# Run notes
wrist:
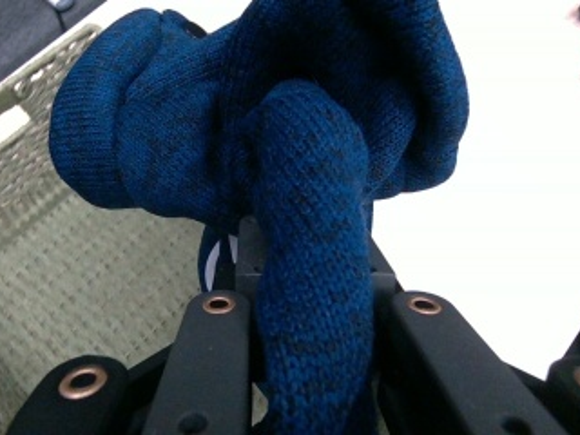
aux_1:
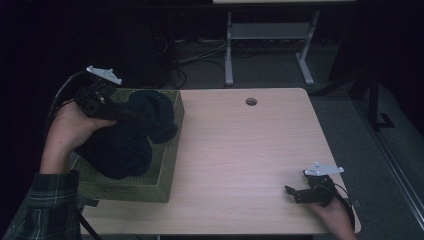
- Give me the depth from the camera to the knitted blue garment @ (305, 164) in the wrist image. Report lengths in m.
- That's 0.075 meters.
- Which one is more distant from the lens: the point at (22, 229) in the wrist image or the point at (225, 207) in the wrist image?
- The point at (22, 229) in the wrist image is more distant.
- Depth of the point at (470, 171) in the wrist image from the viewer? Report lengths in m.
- Around 0.411 meters.
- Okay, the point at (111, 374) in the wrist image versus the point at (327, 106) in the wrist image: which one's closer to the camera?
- That's the point at (111, 374) in the wrist image.
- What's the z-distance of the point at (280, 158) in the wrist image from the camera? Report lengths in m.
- Close to 0.077 meters.
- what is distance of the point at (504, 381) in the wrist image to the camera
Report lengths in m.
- About 0.057 meters from the camera.
